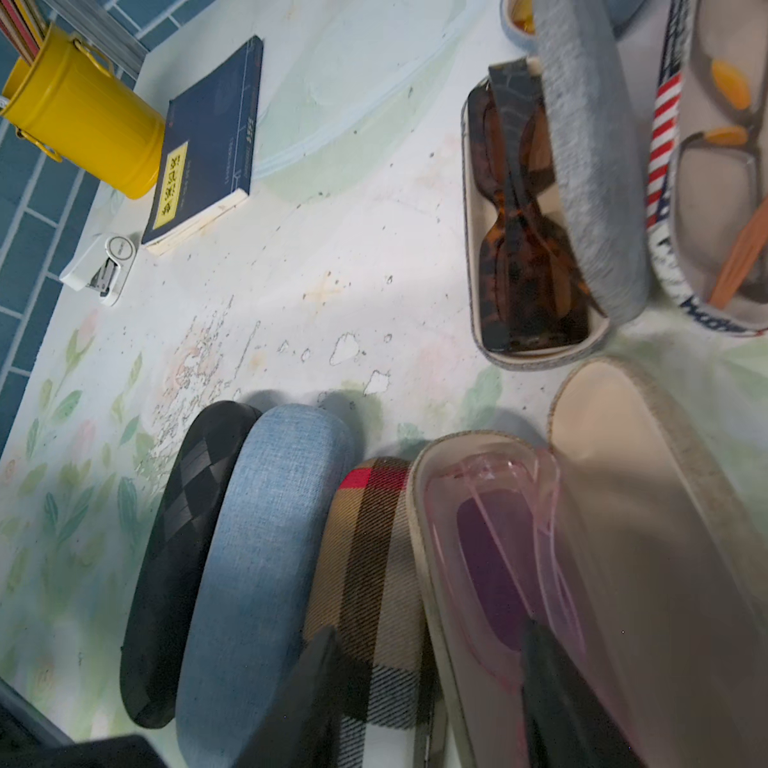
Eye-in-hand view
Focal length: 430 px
How far are the tips of the gripper jaws from the plaid case seen at (367, 593), in cm? Answer in a sentence.
The separation between the fingertips and the plaid case seen at (367, 593) measures 7.9 cm.
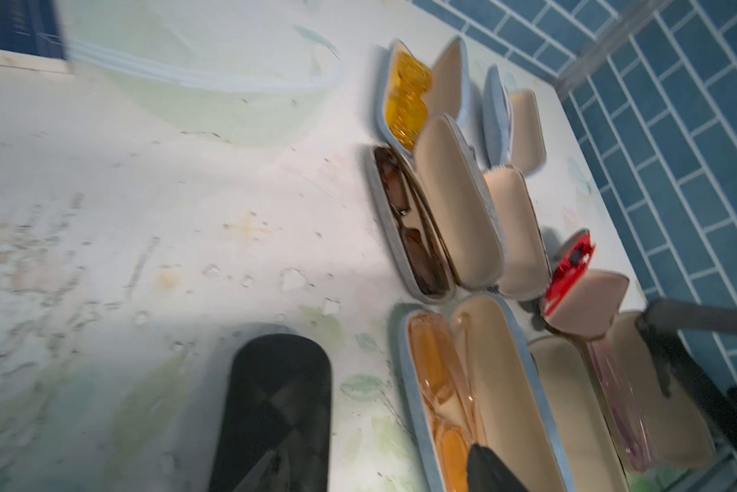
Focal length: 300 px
How far are the tips of the gripper jaws from the lid seen at (526, 277), in cm? Answer in a sentence.
The separation between the fingertips and the lid seen at (526, 277) measures 27.0 cm.
